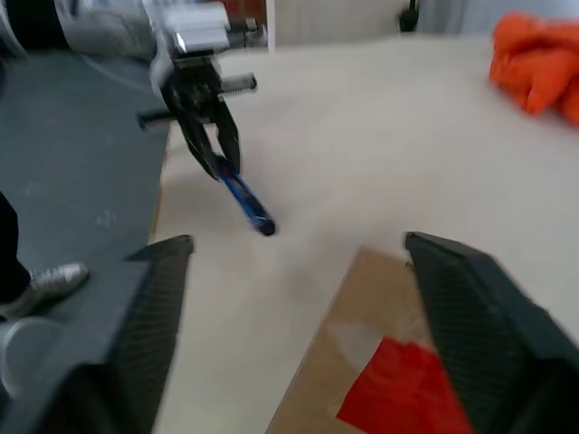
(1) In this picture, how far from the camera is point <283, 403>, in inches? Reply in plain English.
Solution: The distance from the camera to point <283, 403> is 6.1 inches.
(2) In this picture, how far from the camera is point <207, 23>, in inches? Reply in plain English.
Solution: The distance from the camera to point <207, 23> is 10.5 inches.
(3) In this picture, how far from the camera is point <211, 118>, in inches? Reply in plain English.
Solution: The distance from the camera to point <211, 118> is 12.4 inches.
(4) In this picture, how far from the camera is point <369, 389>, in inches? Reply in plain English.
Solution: The distance from the camera to point <369, 389> is 6.0 inches.
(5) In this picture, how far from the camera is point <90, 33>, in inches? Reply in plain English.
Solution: The distance from the camera to point <90, 33> is 12.6 inches.
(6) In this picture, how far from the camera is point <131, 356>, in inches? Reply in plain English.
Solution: The distance from the camera to point <131, 356> is 2.4 inches.
